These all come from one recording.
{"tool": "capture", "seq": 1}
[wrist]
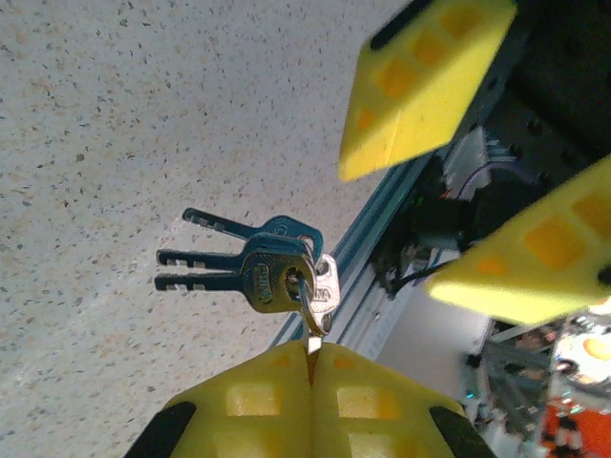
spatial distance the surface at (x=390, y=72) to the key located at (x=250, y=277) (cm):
7.0
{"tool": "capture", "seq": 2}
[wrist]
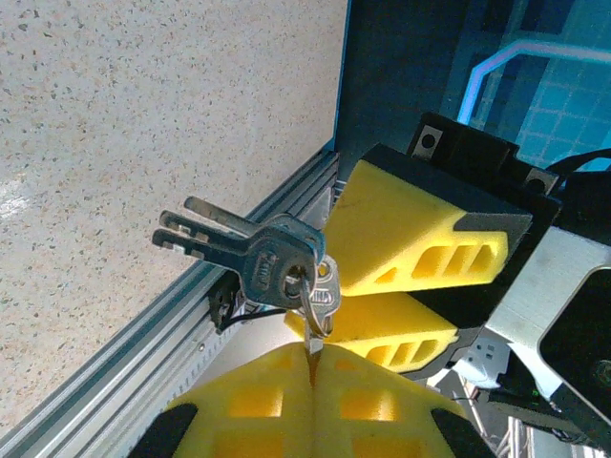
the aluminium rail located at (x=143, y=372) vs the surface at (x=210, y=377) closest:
aluminium rail located at (x=143, y=372)
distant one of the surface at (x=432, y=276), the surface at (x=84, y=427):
surface at (x=84, y=427)
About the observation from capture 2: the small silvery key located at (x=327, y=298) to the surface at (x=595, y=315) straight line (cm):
9.7
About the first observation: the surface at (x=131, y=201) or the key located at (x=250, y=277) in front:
key located at (x=250, y=277)
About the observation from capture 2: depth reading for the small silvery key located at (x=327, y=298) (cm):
9.1
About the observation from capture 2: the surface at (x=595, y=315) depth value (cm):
12.2
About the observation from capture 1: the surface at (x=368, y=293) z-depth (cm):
41.2
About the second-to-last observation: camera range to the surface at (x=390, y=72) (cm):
10.6
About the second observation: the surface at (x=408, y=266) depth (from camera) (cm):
9.9
